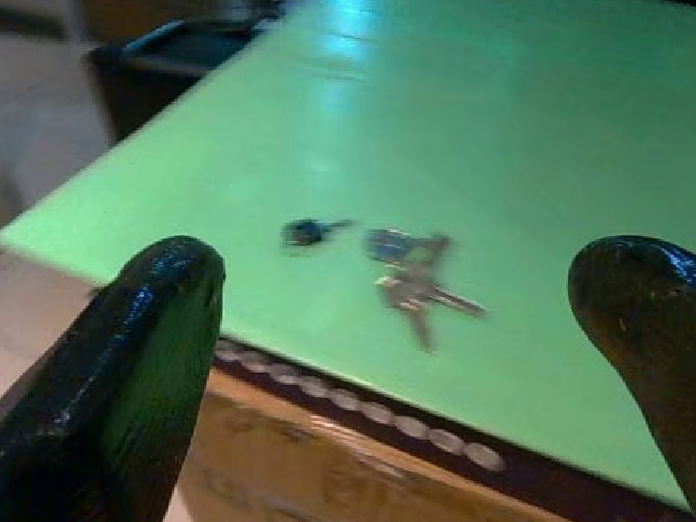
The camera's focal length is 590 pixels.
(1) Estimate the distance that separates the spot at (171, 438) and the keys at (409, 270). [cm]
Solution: Approximately 25.0cm.
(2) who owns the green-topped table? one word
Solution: Unknown
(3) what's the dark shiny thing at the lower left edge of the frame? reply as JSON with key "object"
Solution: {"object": "gripper finger"}
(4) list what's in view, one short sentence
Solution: A green tabletop with some keys on it, two dark gripper fingers, a dark bin-like object and part of the floor.
